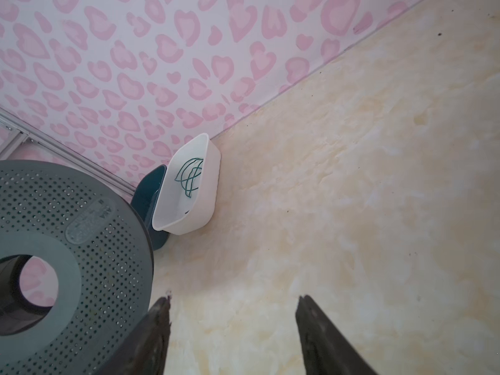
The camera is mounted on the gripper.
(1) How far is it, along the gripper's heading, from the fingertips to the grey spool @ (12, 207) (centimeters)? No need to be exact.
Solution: About 8 cm along the axis.
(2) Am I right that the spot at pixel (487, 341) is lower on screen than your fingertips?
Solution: Yes.
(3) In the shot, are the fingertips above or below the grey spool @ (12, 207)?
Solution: In the shot, the fingertips are below the grey spool @ (12, 207).
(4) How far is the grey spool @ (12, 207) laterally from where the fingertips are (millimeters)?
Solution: That's 169 mm to the left.
